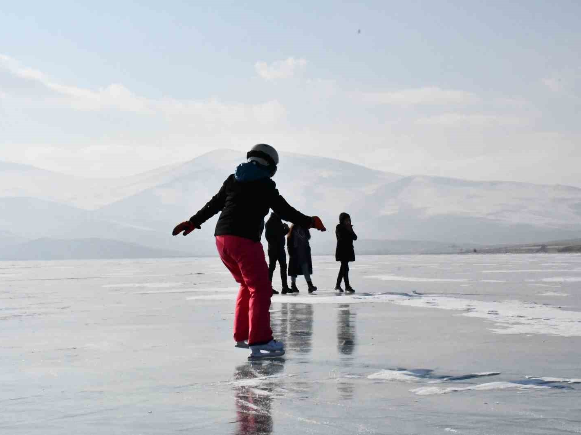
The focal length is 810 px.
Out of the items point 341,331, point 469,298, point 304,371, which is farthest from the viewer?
point 469,298

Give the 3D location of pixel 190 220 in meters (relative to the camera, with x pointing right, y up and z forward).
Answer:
(-0.95, -0.03, 7.70)

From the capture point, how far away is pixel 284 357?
280 inches

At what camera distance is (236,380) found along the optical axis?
19.3ft

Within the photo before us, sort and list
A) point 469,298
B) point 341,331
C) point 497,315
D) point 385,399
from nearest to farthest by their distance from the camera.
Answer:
point 385,399
point 341,331
point 497,315
point 469,298

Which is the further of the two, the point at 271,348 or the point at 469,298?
the point at 469,298

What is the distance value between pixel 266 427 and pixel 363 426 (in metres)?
0.51

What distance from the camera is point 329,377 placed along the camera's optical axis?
592 cm

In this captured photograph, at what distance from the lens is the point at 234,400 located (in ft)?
16.6

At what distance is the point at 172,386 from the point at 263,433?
5.48 ft

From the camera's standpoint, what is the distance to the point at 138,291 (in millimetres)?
18187

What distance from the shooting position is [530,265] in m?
34.6

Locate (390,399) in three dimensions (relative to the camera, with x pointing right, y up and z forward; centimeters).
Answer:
(62, -114, 503)

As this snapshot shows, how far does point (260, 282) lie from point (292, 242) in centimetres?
1071

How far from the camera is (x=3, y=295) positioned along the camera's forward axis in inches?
693

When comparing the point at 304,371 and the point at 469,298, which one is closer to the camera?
the point at 304,371

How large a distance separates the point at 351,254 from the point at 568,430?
522 inches

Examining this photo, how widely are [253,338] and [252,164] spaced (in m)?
1.62

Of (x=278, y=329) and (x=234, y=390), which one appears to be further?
(x=278, y=329)

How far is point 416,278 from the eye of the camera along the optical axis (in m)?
23.3

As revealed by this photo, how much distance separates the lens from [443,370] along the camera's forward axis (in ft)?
20.1

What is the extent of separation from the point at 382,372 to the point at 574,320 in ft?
15.7

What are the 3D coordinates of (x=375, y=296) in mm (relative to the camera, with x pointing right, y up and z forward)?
(1602, -1490, 15258)
